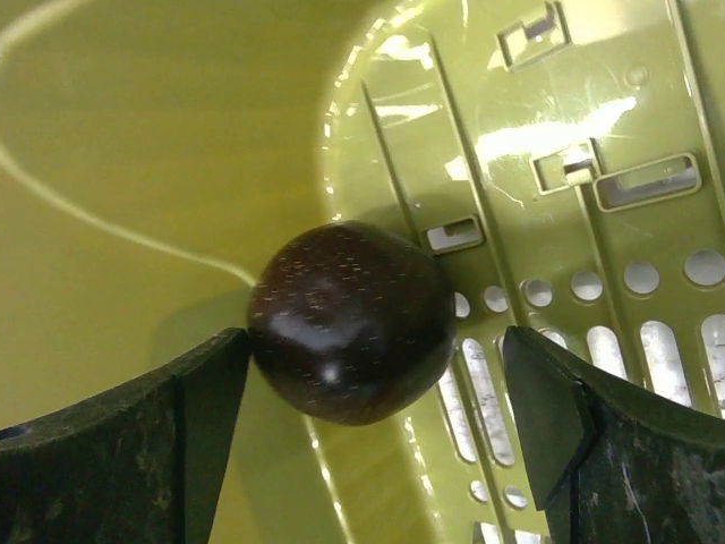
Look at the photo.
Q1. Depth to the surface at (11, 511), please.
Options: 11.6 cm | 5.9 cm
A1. 5.9 cm

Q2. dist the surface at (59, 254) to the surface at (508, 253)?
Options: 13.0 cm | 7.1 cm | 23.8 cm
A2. 13.0 cm

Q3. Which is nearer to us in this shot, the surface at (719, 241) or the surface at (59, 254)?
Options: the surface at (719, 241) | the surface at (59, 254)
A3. the surface at (719, 241)

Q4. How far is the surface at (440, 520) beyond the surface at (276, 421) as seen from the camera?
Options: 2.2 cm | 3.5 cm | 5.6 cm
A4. 3.5 cm

